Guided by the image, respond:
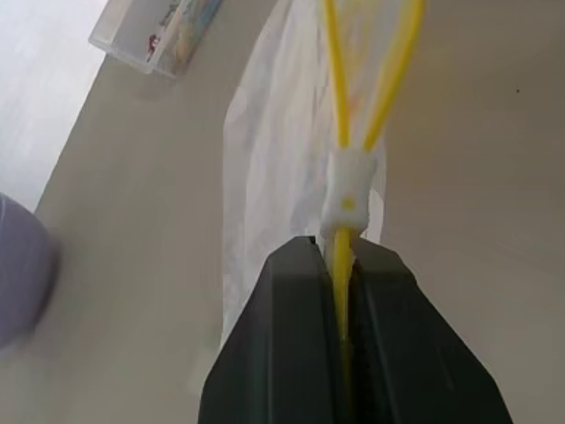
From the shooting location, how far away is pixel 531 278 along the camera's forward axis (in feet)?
0.520

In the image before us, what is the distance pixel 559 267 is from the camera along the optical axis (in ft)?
0.503

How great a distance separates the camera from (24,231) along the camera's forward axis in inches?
18.75

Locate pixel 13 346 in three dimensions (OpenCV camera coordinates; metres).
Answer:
(-0.244, 0.123, 0.521)

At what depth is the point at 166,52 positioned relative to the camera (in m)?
0.416

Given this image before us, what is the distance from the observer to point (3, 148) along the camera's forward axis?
77.2 centimetres

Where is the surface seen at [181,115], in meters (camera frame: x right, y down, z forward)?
(-0.070, -0.068, 0.405)

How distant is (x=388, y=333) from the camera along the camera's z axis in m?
0.068

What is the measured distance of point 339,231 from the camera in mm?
86

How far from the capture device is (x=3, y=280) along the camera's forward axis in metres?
0.452

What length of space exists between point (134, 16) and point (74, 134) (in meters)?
0.183

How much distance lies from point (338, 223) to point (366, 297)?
1.5cm

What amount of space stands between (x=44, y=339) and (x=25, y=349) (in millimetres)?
44

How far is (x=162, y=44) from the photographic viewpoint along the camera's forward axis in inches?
16.18

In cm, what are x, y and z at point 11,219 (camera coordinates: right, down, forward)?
(-22.2, 0.6, 47.0)
